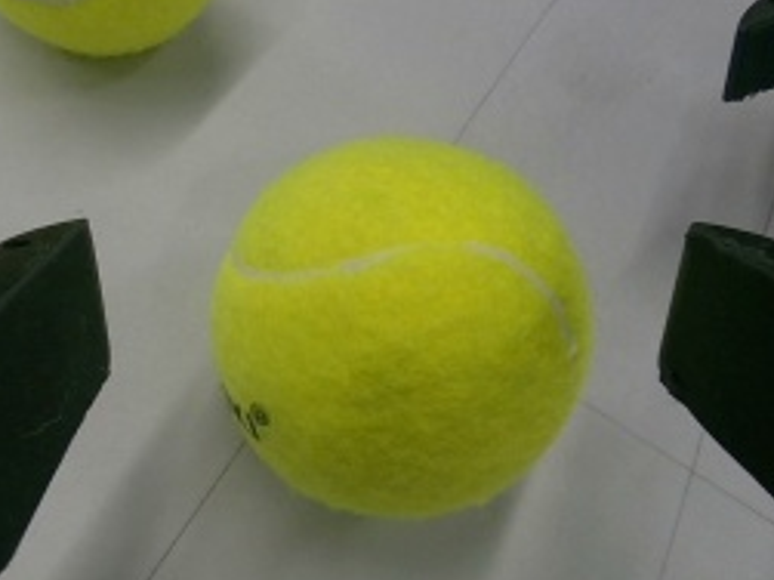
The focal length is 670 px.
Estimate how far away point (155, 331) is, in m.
0.147
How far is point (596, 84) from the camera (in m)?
0.218
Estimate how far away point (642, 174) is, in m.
0.205
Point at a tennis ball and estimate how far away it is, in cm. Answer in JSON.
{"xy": [402, 316], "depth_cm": 9.1}
